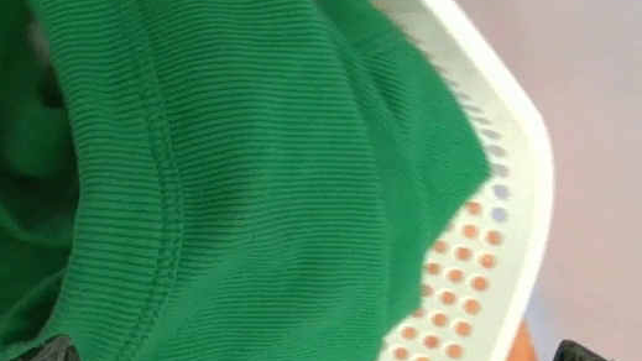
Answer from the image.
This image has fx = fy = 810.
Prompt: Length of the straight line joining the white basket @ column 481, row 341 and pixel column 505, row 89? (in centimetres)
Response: 12.9

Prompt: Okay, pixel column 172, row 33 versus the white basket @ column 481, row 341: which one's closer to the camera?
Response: pixel column 172, row 33

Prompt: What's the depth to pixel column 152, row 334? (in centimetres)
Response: 20.0

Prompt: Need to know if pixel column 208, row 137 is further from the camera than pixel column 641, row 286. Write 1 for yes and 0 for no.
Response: 0

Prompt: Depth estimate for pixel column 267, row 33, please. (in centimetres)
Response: 20.9

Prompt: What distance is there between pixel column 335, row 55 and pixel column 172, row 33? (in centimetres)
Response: 4.6

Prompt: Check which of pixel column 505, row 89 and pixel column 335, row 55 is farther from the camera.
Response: pixel column 505, row 89

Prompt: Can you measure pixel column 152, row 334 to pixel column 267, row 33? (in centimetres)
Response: 8.2

